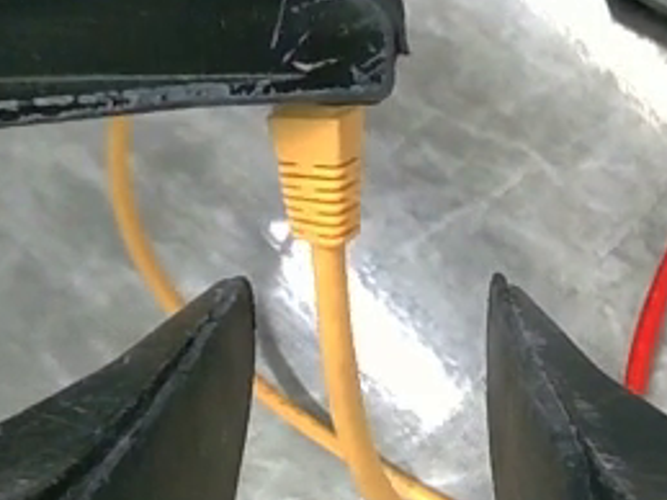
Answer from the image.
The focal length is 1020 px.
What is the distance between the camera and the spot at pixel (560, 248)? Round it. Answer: approximately 29 cm
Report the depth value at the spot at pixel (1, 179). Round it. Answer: approximately 36 cm
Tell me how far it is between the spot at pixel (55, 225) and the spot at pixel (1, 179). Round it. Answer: approximately 3 cm
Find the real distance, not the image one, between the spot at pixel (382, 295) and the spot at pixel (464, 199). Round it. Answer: approximately 4 cm
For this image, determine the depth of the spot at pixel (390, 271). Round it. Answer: approximately 31 cm
